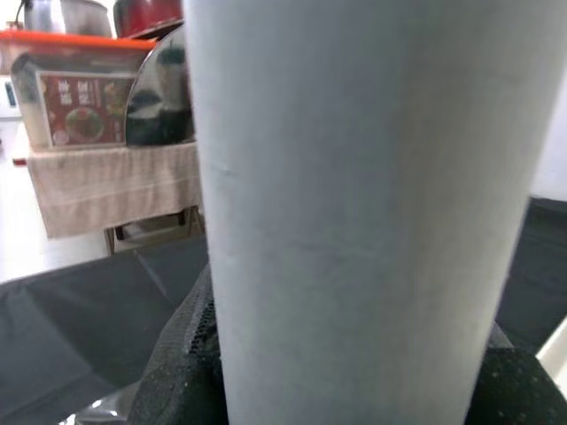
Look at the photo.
Looking at this photo, what's the depth of point (154, 177)? Give it in metres. About 0.922 meters
Looking at this photo, what's the depth of point (523, 372)? Give it in metres. About 0.062 meters
Looking at this photo, what's the depth of point (390, 256)? Give it in metres. About 0.048 meters
Looking at this photo, what's the depth of point (184, 360)? Give it in metres. About 0.060 meters
Looking at this photo, what's the depth of point (490, 374)? Give it in metres. About 0.064 meters
Looking at this photo, what's the depth of point (48, 359)? Give it in metres. About 0.305 meters
What's the camera depth reading for point (110, 63)? Give it in metres. About 0.811 meters
